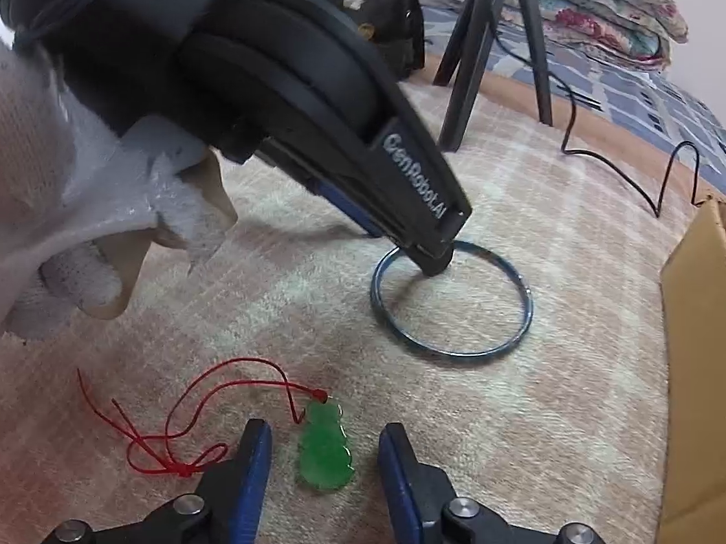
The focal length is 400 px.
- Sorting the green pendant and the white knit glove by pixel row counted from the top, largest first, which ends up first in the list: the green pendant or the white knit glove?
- The green pendant
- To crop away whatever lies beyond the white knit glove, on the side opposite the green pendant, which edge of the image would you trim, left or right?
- Left
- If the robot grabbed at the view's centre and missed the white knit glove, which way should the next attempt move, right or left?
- Left
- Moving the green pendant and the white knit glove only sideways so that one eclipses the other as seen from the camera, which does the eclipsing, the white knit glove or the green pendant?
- The white knit glove
